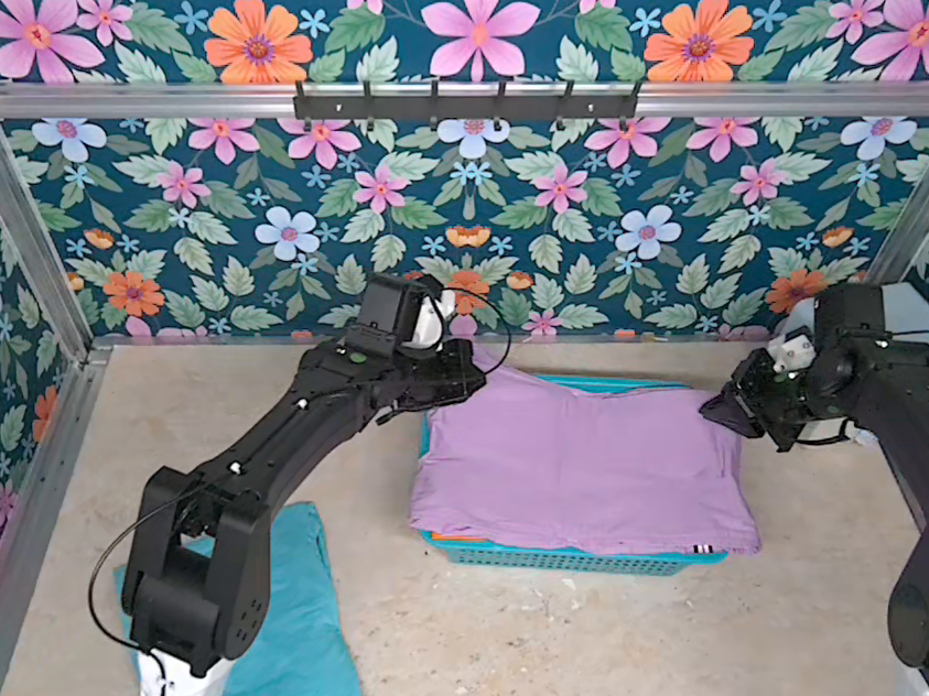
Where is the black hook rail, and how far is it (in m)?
(367, 107), 0.943 m
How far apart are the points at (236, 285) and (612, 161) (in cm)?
55.8
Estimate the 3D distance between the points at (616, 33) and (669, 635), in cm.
68.9
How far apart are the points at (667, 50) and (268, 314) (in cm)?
65.5
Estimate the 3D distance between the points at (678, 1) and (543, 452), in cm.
52.5
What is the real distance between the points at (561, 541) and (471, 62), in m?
0.558
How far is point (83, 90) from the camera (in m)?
0.956
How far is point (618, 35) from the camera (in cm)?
90.9
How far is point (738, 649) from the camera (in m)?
0.932
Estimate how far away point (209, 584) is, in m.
0.569
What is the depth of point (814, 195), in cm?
107.5
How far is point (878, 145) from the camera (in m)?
1.019
